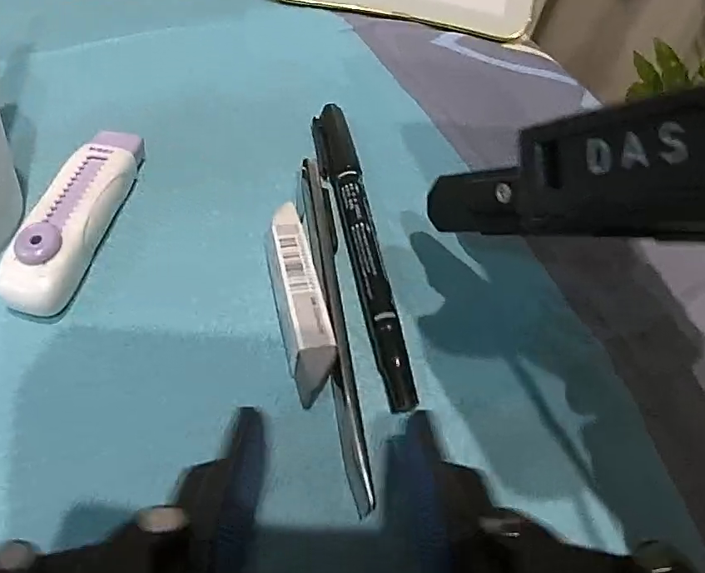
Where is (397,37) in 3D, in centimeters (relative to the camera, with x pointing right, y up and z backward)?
(2.8, 15.3, -28.7)

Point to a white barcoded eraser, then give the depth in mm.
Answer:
(302, 286), 144 mm

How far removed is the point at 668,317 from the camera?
19.0 cm

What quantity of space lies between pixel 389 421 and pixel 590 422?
2.72 inches

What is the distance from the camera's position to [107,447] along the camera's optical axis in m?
0.116

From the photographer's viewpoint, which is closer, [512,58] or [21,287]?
[21,287]

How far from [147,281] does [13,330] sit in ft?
0.151

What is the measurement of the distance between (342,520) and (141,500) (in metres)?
0.050

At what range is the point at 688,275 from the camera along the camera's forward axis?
0.211 metres

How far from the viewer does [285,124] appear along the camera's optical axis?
21.3 centimetres

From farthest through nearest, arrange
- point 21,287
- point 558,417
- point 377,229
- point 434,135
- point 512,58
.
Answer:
1. point 512,58
2. point 434,135
3. point 377,229
4. point 558,417
5. point 21,287

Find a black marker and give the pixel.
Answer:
[364, 252]

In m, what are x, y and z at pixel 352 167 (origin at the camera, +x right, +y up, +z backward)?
(0.000, 0.045, -0.190)

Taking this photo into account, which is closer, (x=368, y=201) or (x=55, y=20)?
(x=368, y=201)

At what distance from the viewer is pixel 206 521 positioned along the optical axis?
0.078 m

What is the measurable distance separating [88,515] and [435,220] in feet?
0.441

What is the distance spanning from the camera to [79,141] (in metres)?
0.183

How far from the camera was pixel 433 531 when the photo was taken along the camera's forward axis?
3.20 inches

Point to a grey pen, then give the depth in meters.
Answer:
(346,386), 0.138 meters

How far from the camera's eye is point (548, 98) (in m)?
0.285
